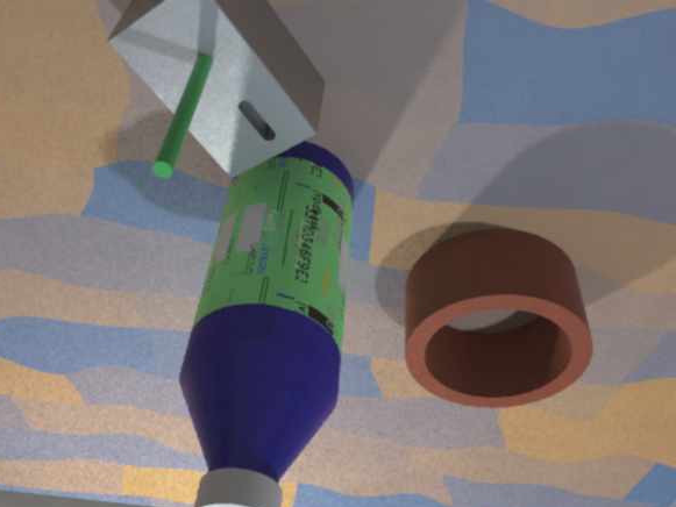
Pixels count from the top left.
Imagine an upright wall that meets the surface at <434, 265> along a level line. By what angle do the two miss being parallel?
Approx. 0°
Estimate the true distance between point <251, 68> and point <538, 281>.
Approx. 17.6 cm
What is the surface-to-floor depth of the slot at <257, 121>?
Approx. 1.1 cm
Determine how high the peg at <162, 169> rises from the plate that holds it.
Approx. 6.9 cm
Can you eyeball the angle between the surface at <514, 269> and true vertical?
Approx. 0°
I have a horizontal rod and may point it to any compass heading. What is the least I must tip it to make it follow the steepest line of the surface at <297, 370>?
Approx. 63°
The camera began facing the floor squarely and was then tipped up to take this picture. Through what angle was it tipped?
Approx. 44°
